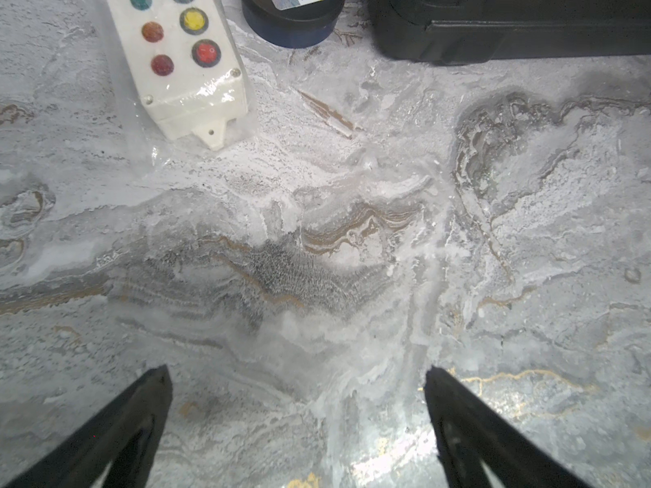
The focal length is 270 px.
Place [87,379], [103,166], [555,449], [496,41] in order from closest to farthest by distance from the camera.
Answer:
1. [87,379]
2. [103,166]
3. [555,449]
4. [496,41]

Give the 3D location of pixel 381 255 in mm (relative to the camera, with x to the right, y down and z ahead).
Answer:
(35, 7, 181)

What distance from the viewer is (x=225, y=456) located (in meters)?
0.141

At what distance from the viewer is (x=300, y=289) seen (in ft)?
0.542

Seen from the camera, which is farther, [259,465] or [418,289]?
[418,289]

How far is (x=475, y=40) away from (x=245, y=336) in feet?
0.787

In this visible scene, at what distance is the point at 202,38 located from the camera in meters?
0.144

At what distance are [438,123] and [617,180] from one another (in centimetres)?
14.6

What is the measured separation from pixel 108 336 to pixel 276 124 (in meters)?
0.156

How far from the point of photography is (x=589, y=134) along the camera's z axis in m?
0.238

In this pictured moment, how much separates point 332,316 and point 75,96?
0.212 m

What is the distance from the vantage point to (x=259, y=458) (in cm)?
14.5

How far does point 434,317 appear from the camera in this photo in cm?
18.0

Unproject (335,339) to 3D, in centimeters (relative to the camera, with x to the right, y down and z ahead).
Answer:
(0.5, 5.2, 16.4)

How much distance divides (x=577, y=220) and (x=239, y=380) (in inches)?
9.99

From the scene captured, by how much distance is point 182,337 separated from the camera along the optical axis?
14.6 centimetres

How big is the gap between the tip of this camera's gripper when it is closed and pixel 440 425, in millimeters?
49

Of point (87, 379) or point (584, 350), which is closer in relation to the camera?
point (87, 379)

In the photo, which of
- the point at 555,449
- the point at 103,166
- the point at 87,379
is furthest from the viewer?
the point at 555,449

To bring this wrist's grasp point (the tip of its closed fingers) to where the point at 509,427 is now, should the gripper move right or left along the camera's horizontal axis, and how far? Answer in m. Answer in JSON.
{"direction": "right", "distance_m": 0.056}

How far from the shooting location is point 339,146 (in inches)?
7.49

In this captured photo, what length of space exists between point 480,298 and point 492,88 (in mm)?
159

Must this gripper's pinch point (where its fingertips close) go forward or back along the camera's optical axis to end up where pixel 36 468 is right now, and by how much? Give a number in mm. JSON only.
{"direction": "back", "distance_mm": 45}

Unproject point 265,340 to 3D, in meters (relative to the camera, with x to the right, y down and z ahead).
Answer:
(-0.035, 0.051, 0.156)

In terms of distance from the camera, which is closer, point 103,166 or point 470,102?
point 103,166

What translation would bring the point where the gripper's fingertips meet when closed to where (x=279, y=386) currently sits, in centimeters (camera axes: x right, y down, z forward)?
(-1.6, 2.8, 5.6)

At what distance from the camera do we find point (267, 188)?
0.173 metres
